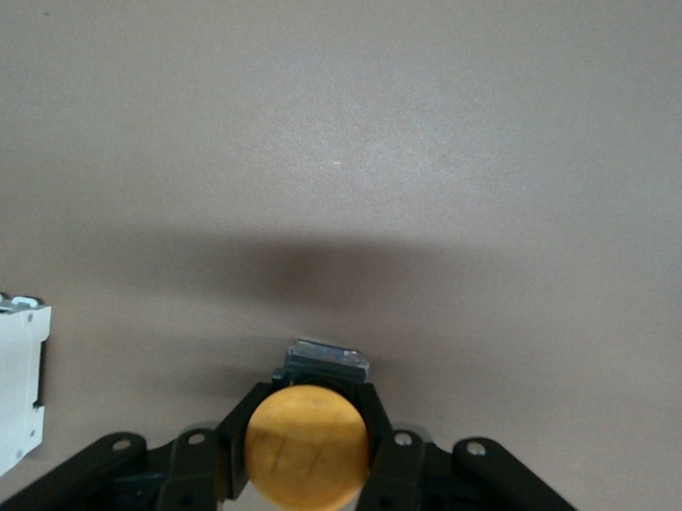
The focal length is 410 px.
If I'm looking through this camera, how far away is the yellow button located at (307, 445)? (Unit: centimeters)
approximately 12.1 cm
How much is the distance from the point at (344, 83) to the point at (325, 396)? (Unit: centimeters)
approximately 13.5 cm
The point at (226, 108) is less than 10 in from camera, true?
yep
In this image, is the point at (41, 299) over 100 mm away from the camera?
yep
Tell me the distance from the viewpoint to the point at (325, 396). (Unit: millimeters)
approximately 127 mm
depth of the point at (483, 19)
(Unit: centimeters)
approximately 18.2 cm
